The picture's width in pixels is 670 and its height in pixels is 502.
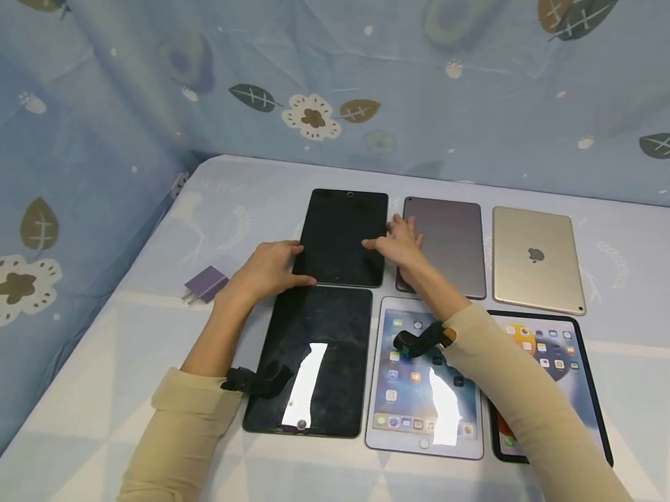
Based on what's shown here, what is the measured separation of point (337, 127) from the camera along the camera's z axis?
21.56 inches

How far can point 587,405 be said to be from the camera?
36.2 cm

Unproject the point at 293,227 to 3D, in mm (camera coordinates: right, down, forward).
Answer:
(-65, -43, 549)

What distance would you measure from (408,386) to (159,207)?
0.516 m

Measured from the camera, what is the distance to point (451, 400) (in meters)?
0.383

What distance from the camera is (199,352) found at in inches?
14.46

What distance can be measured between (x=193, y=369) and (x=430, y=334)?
0.845ft

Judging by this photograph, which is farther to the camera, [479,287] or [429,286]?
[479,287]

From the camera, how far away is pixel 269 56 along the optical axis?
47.0 cm

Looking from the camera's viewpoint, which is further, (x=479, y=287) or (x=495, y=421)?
(x=479, y=287)

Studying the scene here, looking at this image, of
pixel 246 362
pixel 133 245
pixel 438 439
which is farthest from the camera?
pixel 133 245

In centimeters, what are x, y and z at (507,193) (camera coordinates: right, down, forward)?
(31.8, -11.9, 57.4)

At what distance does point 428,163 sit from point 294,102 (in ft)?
0.810

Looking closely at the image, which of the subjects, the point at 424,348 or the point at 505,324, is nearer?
the point at 424,348

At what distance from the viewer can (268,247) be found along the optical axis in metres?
0.438

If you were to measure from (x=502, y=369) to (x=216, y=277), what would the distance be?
1.258 ft

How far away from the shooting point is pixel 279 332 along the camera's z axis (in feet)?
1.551

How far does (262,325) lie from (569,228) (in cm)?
51.8

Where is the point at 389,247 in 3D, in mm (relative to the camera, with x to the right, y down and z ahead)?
(71, -5, 421)

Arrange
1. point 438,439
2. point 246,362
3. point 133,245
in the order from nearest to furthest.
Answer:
point 438,439, point 246,362, point 133,245

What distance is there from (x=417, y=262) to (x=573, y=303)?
0.257 metres

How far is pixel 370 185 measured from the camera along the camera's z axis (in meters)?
0.600

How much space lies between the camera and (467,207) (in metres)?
0.555
